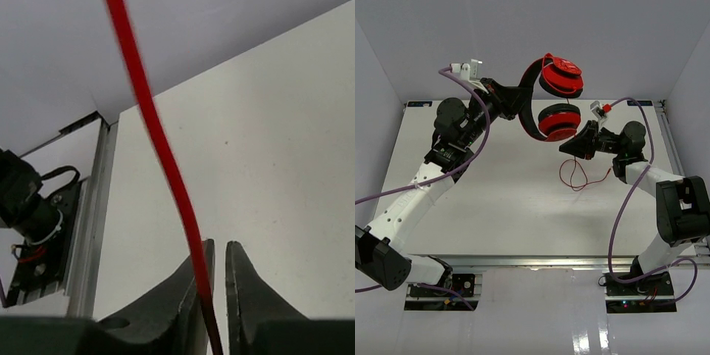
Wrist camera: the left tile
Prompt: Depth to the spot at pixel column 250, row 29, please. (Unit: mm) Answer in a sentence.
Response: The z-distance from the camera to the spot at pixel column 250, row 29 is 775 mm.

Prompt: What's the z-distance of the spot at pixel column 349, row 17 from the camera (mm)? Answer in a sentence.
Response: The range from the camera to the spot at pixel column 349, row 17 is 668 mm.

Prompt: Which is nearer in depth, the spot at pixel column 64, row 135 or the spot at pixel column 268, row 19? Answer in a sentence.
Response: For the spot at pixel column 64, row 135 versus the spot at pixel column 268, row 19, closer to the camera is the spot at pixel column 268, row 19.

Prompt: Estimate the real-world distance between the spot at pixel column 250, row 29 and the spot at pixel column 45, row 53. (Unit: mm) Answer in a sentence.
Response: The spot at pixel column 45, row 53 lies at a distance from the spot at pixel column 250, row 29 of about 389 mm.

